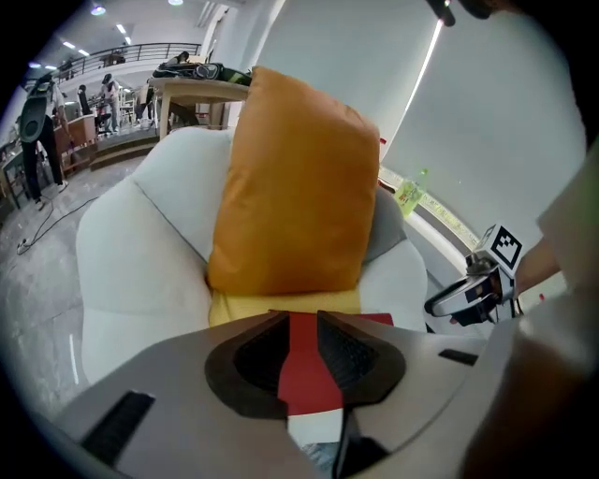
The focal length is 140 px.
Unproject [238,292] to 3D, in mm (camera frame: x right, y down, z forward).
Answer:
(-122, 102, 252)

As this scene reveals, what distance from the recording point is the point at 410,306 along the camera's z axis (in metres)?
0.297

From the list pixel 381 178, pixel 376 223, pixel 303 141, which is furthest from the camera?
pixel 381 178

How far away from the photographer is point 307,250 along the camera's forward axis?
0.866ft

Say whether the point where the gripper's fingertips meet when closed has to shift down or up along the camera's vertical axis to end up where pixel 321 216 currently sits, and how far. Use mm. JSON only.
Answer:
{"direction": "up", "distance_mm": 97}

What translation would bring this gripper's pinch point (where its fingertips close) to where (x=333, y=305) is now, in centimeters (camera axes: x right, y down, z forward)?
(7.0, 10.4, 20.7)

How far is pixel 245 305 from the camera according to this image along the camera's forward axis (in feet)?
0.839

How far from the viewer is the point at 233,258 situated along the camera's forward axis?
9.08 inches

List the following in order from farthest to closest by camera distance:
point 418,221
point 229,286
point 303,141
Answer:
point 418,221 → point 229,286 → point 303,141

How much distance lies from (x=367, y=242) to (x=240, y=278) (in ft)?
1.023

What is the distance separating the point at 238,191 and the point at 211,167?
115mm

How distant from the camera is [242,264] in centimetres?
23.3

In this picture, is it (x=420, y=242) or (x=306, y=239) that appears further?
(x=420, y=242)

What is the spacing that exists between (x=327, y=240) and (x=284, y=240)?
88 millimetres

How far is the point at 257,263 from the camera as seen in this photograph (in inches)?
9.36

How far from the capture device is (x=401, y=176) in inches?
23.11

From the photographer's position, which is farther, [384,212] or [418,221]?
[418,221]

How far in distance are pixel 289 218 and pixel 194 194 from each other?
0.204 meters

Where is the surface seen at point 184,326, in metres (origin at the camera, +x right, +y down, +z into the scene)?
(-0.175, 0.130, 0.158)

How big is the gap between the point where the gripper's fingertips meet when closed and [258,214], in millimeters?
163

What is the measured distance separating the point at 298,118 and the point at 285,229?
0.610 ft

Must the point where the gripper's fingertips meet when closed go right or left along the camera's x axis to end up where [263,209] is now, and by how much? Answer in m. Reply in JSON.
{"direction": "left", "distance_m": 0.068}

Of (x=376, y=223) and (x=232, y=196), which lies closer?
(x=232, y=196)

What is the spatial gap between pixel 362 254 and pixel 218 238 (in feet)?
1.094

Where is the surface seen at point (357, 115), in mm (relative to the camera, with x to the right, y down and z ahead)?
(135, -298, 259)

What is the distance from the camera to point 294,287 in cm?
28.8

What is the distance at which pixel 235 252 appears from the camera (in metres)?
0.229
